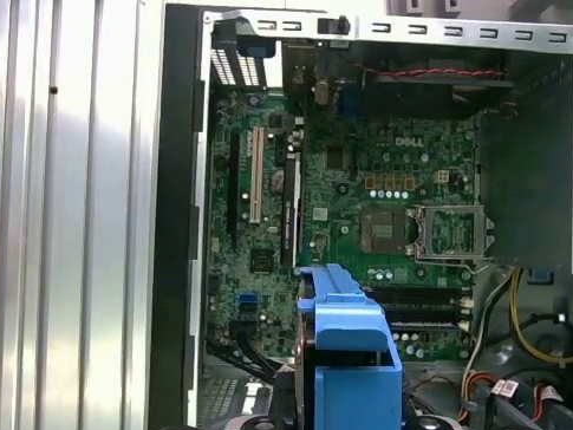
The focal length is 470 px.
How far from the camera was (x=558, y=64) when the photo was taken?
0.985 ft

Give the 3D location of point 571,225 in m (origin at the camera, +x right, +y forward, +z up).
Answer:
(0.182, 0.289, -0.006)

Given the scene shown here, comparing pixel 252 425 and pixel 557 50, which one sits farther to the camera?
pixel 557 50

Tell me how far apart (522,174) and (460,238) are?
92 millimetres

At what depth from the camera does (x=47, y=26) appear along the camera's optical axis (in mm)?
460

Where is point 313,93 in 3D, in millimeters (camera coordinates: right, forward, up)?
(25, 427, 111)

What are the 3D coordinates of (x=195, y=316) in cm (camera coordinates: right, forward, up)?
(-5.3, 27.8, -5.9)

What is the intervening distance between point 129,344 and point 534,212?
0.370 meters

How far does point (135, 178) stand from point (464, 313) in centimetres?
33.0

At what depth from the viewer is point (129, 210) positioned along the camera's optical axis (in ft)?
1.484

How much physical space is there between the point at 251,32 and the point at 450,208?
247mm

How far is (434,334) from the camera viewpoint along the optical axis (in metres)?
0.426

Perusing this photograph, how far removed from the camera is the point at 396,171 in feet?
1.415

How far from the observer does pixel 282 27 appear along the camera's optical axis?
27.8cm

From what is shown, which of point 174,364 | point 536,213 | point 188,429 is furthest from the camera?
point 536,213

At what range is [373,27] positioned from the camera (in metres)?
0.277

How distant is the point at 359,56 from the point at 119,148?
0.263m

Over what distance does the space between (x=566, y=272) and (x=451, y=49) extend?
0.526 feet

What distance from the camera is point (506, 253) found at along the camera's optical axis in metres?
0.377

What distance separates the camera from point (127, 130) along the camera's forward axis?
456 mm

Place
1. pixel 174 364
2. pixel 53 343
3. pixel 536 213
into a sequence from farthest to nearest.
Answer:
pixel 53 343
pixel 536 213
pixel 174 364

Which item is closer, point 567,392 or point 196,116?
point 196,116

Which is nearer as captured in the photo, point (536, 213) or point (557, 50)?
point (557, 50)
